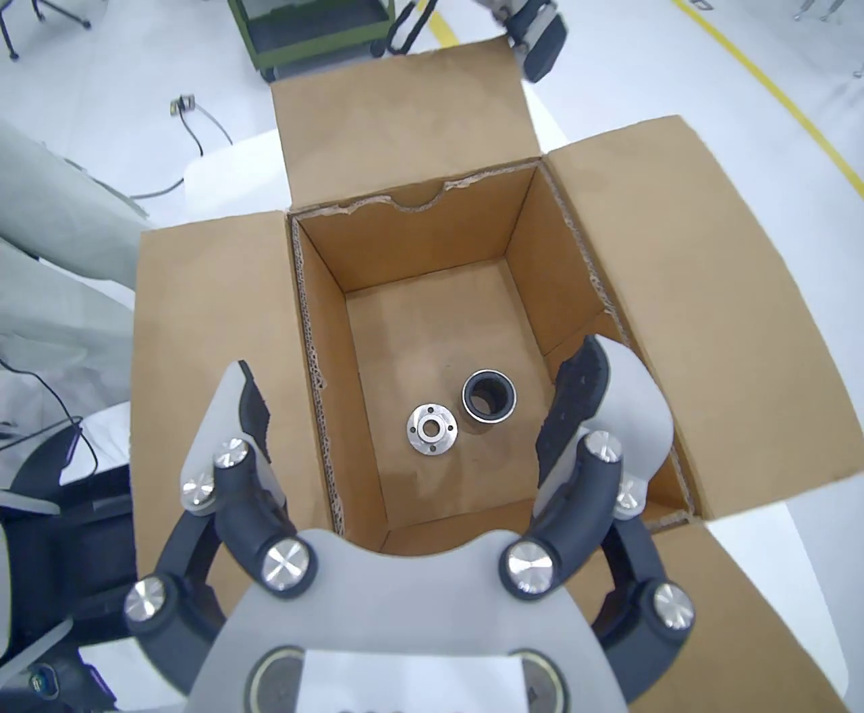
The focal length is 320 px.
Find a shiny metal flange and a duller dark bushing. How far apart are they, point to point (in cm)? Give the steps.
Shiny metal flange: pixel (433, 429), depth ~ 36.6 cm
Duller dark bushing: pixel (489, 395), depth ~ 33.6 cm
Gap in the image plane ~ 7.2 cm
Depth gap = 36.6 - 33.6 = 3.0 cm
Distance = sqrt(gap in the image plane**2 + depth gap**2) = sqrt(7.2**2 + 3.0**2) = 7.8 cm
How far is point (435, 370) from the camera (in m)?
0.384
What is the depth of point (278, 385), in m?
0.227
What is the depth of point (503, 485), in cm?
34.3
